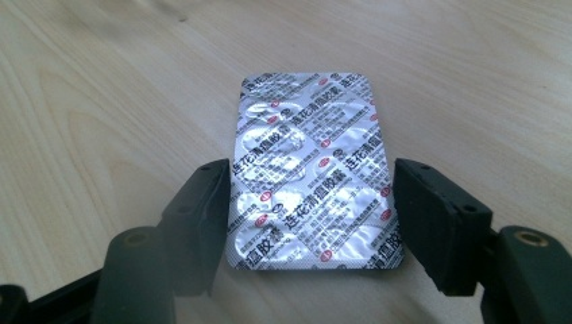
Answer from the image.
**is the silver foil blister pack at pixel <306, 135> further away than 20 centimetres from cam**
No.

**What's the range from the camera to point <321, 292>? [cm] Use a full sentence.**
The z-distance from the camera to point <321, 292> is 9.9 centimetres.

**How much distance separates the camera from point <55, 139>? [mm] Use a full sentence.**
The distance from the camera to point <55, 139> is 138 millimetres.

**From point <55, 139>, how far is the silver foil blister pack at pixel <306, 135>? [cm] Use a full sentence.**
Point <55, 139> and the silver foil blister pack at pixel <306, 135> are 12.2 centimetres apart.

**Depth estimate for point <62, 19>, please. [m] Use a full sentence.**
The range from the camera to point <62, 19> is 0.186 metres.

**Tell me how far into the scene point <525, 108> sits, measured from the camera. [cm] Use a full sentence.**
Relative to the camera, point <525, 108> sits at a depth of 13.0 centimetres.

